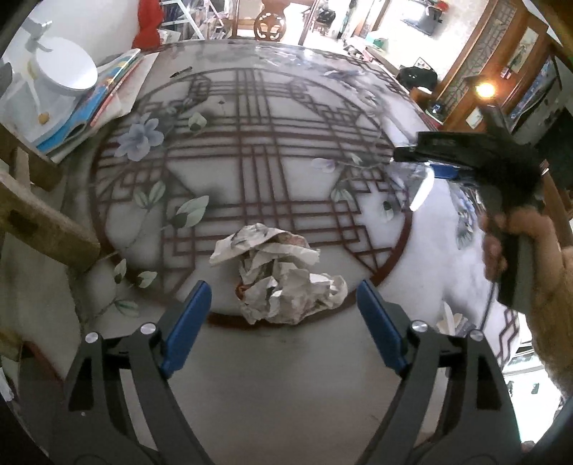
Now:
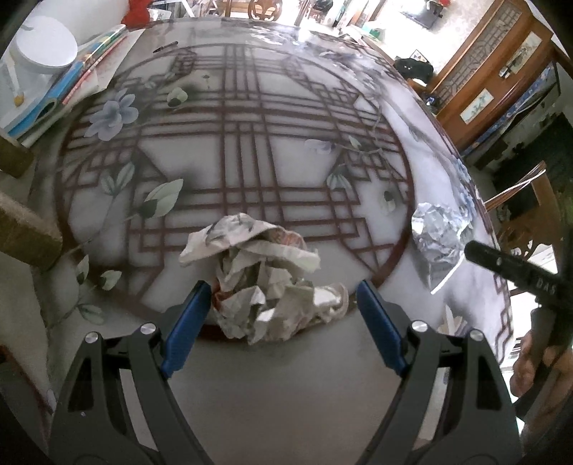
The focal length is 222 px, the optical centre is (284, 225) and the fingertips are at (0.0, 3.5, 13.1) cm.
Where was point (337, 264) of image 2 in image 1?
[340, 266]
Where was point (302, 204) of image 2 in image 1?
[310, 215]
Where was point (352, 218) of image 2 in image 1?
[354, 226]
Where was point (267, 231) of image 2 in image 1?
[277, 235]
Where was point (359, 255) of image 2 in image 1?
[360, 257]
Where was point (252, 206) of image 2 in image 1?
[268, 218]
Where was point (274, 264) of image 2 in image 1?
[283, 260]
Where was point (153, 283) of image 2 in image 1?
[185, 281]
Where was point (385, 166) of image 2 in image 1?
[385, 179]
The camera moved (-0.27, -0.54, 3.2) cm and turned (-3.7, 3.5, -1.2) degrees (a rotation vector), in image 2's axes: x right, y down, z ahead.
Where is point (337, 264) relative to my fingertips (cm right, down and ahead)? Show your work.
Same point in image 1: (340, 266)
Lens distortion: small
Corrected for the turn = (340, 266) rotated by (3.7, -3.5, 1.2) degrees = (325, 252)
Parallax in x = 325 - 337 = -12 px
Pixels from centre = 325 - 284 = 41 px
Depth = (focal length × move right - pixels from centre × move ahead) / parallax = (222 × (-0.27) - 41 × 3.2) / (-12) = (-59.94 - 131.2) / (-12) = -191.14 / (-12) = 15.9 cm
Right of the camera = (x - centre x) × depth / focal length = (337 - 284) × 15.9 / 222 = 3.8 cm
Down from the camera = (y - centre y) × depth / focal length = (264 - 225) × 15.9 / 222 = 2.8 cm
From the fingertips = (right, down, depth) - fingertips = (3.8, 2.8, 15.9) - (0.0, 3.5, 13.1) = (3.8, -0.7, 2.8) cm
Between the fingers? no
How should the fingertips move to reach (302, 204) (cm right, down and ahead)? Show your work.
Same point in image 1: (310, 215)
Lens distortion: small
Corrected for the turn = (310, 215) rotated by (3.7, -3.5, 1.2) degrees = (297, 201)
Parallax in x = 297 - 302 = -5 px, too small to triangulate
Depth ≈ 17.7 cm
Right of the camera = (x - centre x) × depth / focal length = (302 - 284) × 17.7 / 222 = 1.4 cm
Down from the camera = (y - centre y) × depth / focal length = (204 - 225) × 17.7 / 222 = -1.7 cm
From the fingertips = (right, down, depth) - fingertips = (1.4, -1.7, 17.7) - (0.0, 3.5, 13.1) = (1.4, -5.2, 4.6) cm
Between the fingers? no
